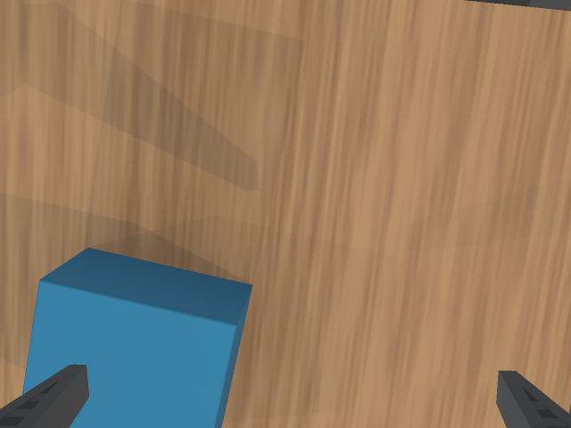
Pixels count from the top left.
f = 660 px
the surface at (x=109, y=214) / the block near (x=139, y=340) distance ... 5.2 cm
Euclidean the surface at (x=185, y=214)–the surface at (x=20, y=78) ... 6.8 cm
the block near (x=139, y=340) distance from viewpoint ... 19.0 cm
